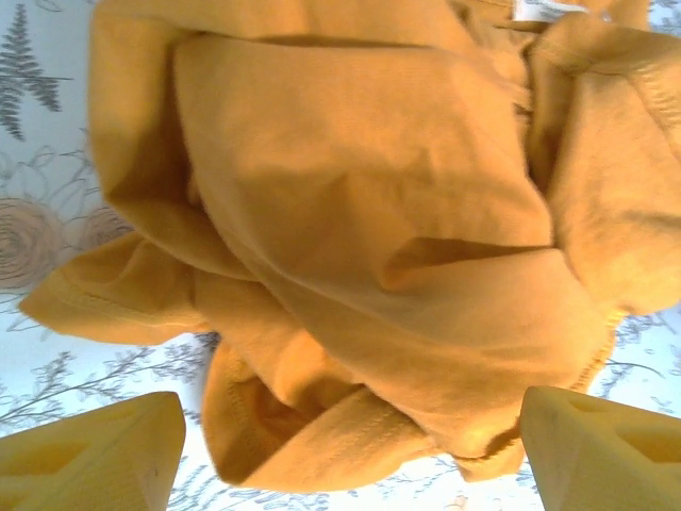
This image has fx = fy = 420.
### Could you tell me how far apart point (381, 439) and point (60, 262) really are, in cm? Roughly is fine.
roughly 15 cm

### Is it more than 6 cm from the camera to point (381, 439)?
yes

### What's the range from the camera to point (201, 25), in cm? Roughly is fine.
Approximately 9 cm.

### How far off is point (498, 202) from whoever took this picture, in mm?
That's 104 mm.

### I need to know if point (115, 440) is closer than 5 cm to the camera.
no

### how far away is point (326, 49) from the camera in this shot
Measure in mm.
Its depth is about 88 mm.

